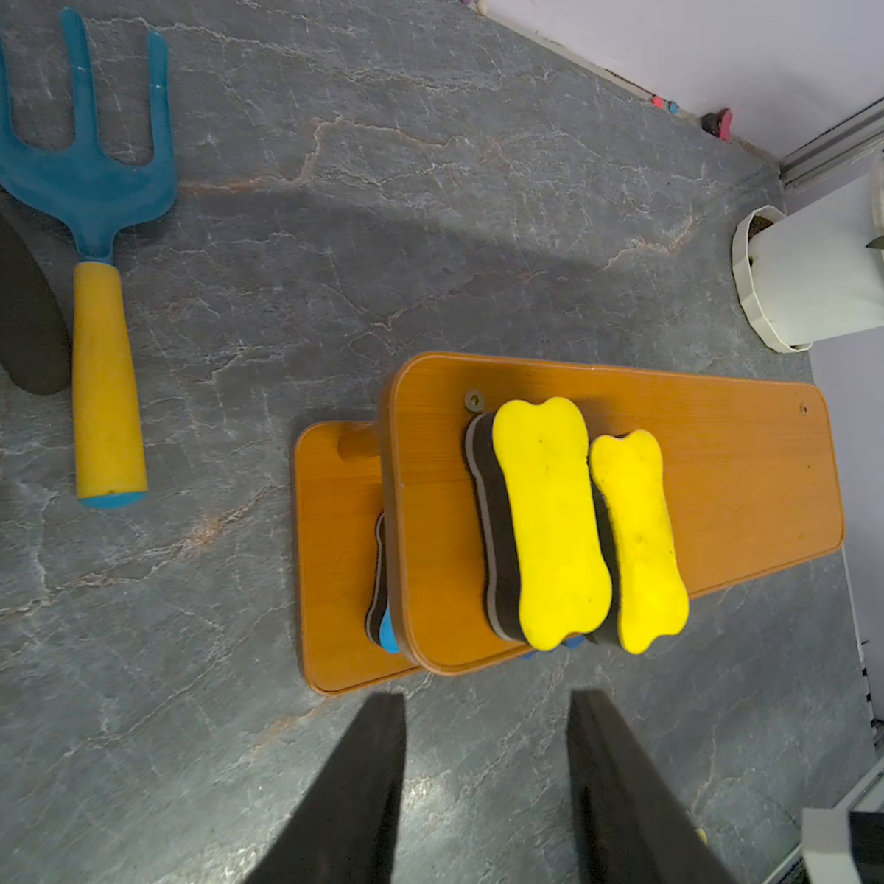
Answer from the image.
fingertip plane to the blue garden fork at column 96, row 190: 19.1 cm
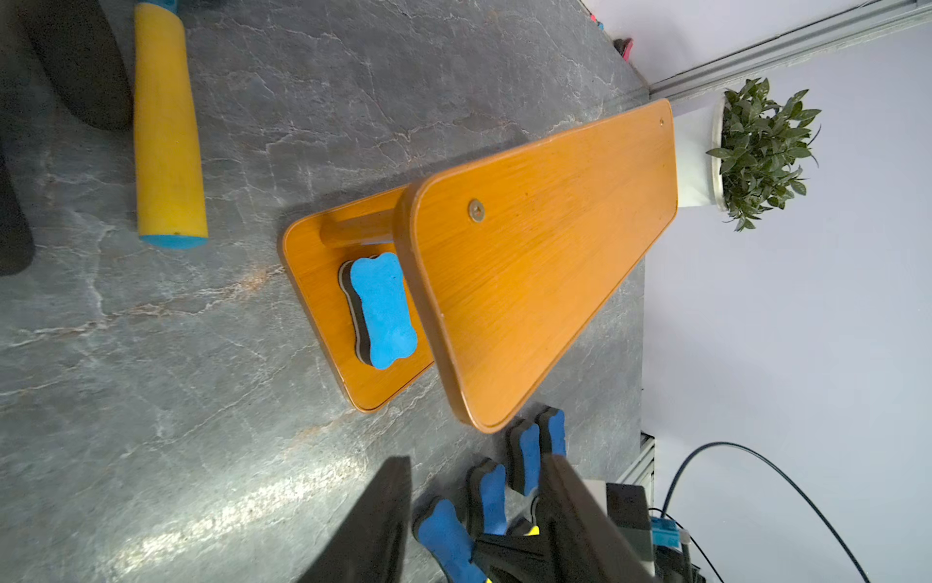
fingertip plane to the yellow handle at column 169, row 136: 10.0 cm
